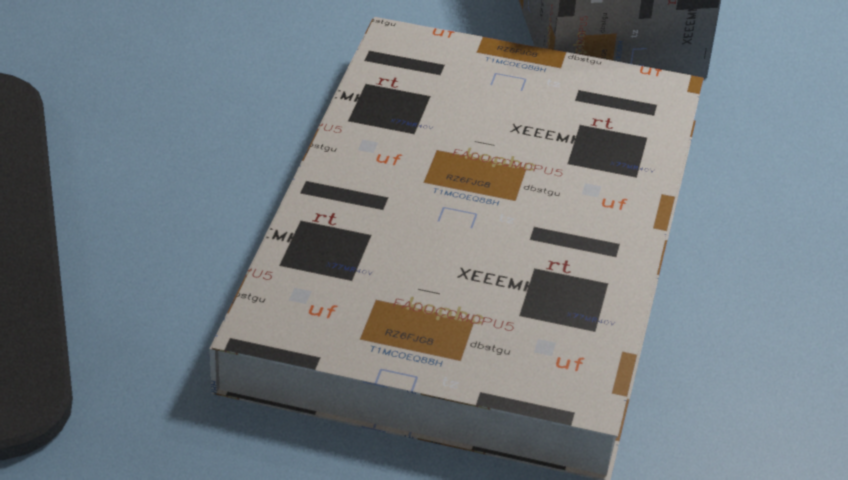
Question: What's the range from the camera to the book located at (x=468, y=249) (mm)? Answer in a sentence.
Answer: The depth is 698 millimeters.

Question: Depth to pixel (x=59, y=310), please. (Unit: mm) Answer in a sentence.
Answer: It's roughly 684 millimeters from the lens.

Question: How far back from the lens is pixel (x=500, y=294) (mm)? Tell me briefly.
Answer: Estimated at 680 millimeters.

Question: How far are pixel (x=17, y=375) and the book located at (x=468, y=249) from each other (mm)? Tell me briefly.
Answer: Estimated: 173 millimeters.

Question: Checking: how far is pixel (x=17, y=375) from my camera right now (mm)? Answer in a sentence.
Answer: I'd say 658 millimeters.

Question: i need the depth for pixel (x=148, y=383)
(Unit: mm) Tell me briefly.
Answer: Roughly 671 millimeters from the viewpoint.

Question: does the camera sit more than 290 millimeters from pixel (x=532, y=437)
Answer: Yes

Question: Say the depth of pixel (x=41, y=477). (Unit: mm) Tell me briefly.
Answer: Somewhere near 636 millimeters.

